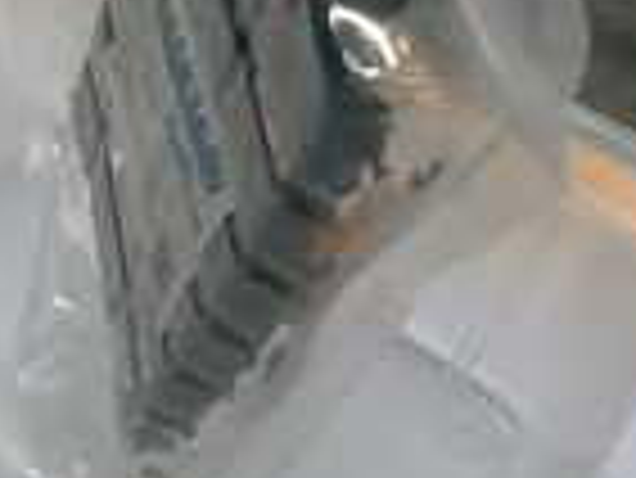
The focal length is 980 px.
Prompt: How far does the camera sit from the spot at pixel column 570, row 322, in centimeters?
Response: 29.7 cm from the camera.

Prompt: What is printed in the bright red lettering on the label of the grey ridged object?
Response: The large lettering is blue, not red.

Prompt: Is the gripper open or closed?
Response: It can't be determined, because no gripper fingers are clearly visible in the photo.

Prompt: Please tell me the depth of the point @ column 318, row 29 as seen from the camera. In centimeters, please.
Response: It's about 16.7 cm away.

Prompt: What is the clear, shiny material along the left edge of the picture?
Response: It looks like clear plastic wrapping or a plastic bag.

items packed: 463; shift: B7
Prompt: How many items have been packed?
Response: A total of 463 items have been packed.

